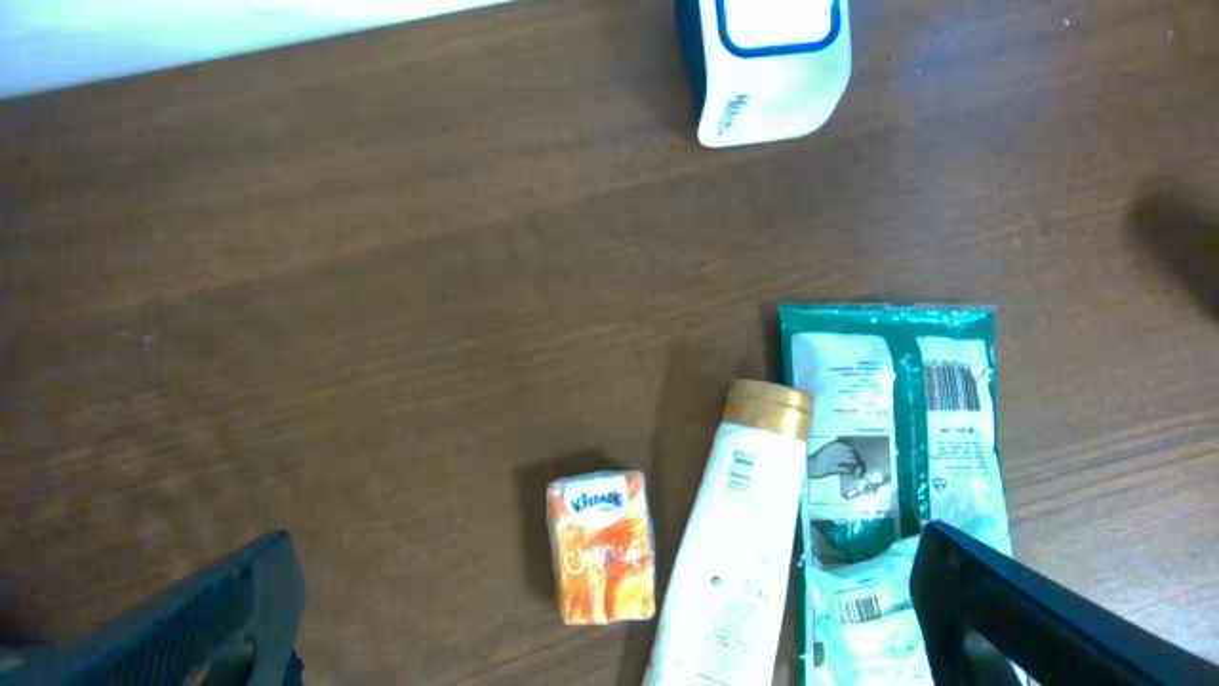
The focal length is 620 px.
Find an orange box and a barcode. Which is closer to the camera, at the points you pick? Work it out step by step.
Orange box: at (599, 515), depth: about 33.6 cm
Barcode: at (949, 378), depth: about 37.7 cm
Compare the depths: 33.6 < 37.7
Closer to the camera: orange box
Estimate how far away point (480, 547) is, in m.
0.352
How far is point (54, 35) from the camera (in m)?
0.348
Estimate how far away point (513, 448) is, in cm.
36.4
